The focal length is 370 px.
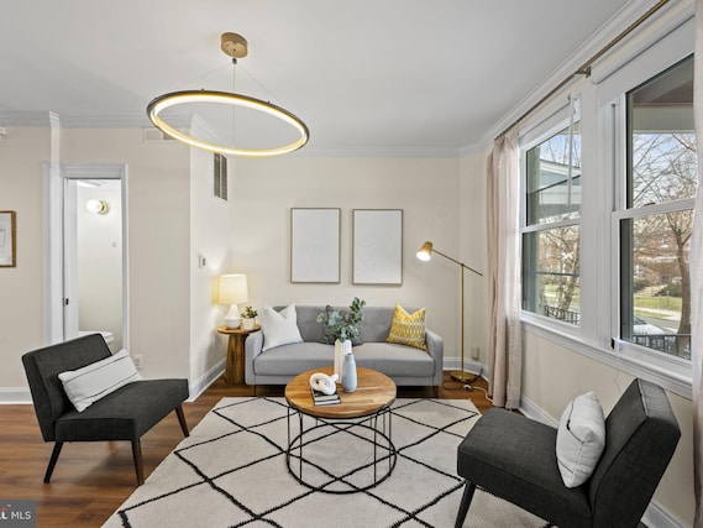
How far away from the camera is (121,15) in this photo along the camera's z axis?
78.6 inches

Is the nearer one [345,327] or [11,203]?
[345,327]

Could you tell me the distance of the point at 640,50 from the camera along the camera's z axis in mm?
1960

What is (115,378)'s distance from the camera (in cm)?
246

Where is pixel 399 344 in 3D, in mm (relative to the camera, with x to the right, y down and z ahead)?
(511, 857, 3936)

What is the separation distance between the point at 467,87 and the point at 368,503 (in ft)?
9.62

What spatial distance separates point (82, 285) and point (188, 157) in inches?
111

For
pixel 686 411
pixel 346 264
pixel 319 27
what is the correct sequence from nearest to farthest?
pixel 686 411 → pixel 319 27 → pixel 346 264

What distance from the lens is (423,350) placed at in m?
3.76

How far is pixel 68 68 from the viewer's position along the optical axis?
8.37 ft

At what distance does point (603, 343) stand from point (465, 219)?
2310mm

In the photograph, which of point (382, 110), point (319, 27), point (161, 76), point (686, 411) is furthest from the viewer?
point (382, 110)

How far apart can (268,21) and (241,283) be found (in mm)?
2669

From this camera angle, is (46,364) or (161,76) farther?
(161,76)

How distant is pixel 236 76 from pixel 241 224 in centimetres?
211

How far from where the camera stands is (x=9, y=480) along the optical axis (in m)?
2.18

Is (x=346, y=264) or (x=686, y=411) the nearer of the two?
(x=686, y=411)

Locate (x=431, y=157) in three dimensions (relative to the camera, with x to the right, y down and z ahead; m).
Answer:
(0.96, -1.28, 4.43)

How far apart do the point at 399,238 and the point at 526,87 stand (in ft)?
6.65

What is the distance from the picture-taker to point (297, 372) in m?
3.50

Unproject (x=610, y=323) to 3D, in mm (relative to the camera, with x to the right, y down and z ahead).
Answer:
(1588, 363, 2282)

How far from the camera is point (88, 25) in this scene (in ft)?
6.83

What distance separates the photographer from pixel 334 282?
447 cm
